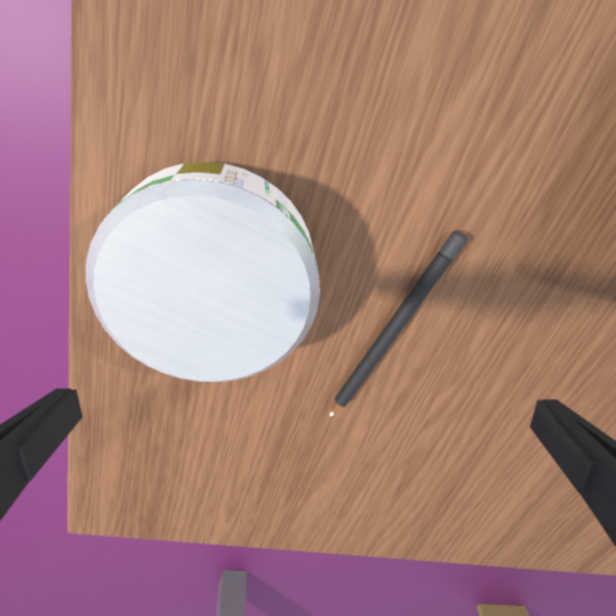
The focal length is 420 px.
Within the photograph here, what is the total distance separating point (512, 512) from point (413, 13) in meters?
0.316

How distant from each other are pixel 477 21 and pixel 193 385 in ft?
0.648

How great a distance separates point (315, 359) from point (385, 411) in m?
0.058

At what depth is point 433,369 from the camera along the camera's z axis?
0.226 meters

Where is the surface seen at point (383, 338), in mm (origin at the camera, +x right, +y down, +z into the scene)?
(37, 15, 204)

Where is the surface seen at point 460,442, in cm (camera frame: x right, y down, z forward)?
(9.4, 8.3, 25.9)

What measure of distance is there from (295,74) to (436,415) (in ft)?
0.629

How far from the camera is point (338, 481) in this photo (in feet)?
0.880

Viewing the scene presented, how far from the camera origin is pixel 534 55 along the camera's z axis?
0.498 feet

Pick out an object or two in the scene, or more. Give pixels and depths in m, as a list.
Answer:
- pen [400, 318]: 0.198 m
- can [205, 273]: 0.147 m

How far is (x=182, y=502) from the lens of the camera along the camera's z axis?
266 millimetres

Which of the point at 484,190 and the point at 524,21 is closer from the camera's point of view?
the point at 524,21

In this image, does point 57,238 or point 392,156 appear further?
point 57,238

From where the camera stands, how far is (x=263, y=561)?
5.797 ft

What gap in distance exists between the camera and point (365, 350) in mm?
215

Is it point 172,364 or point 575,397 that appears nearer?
point 172,364

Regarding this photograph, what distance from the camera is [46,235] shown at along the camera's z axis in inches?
38.44

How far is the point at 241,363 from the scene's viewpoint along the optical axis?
0.169 m
